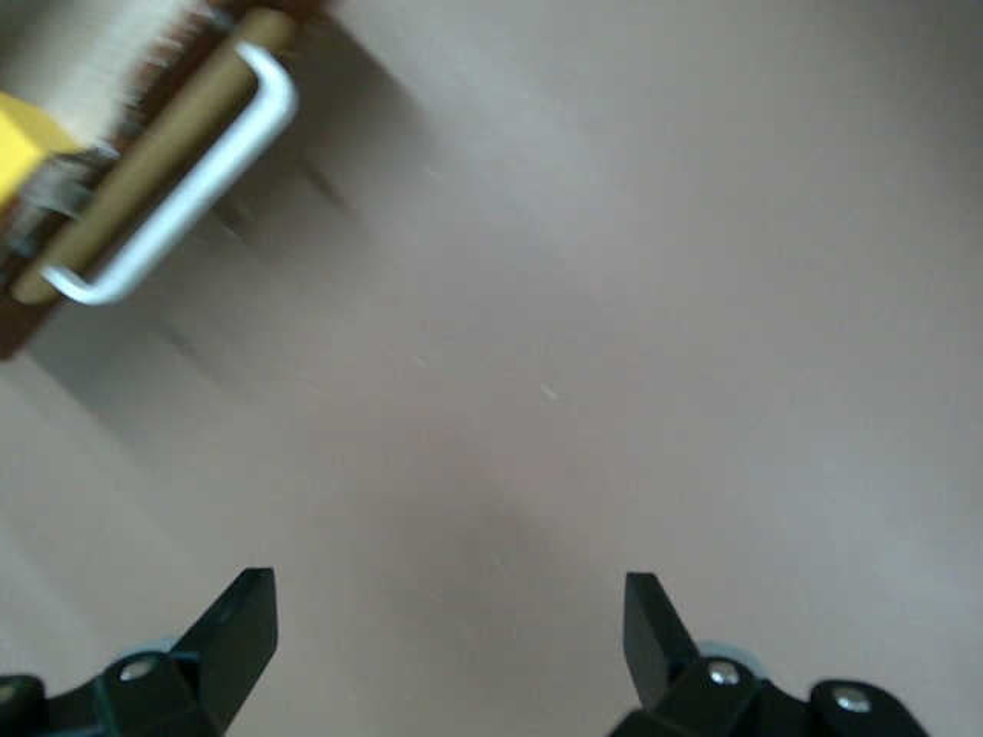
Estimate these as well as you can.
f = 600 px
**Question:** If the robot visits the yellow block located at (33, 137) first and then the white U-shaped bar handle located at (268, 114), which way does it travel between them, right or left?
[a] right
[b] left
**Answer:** [a]

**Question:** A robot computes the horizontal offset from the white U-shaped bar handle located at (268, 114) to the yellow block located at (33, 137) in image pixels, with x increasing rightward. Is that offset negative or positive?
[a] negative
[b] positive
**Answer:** [a]

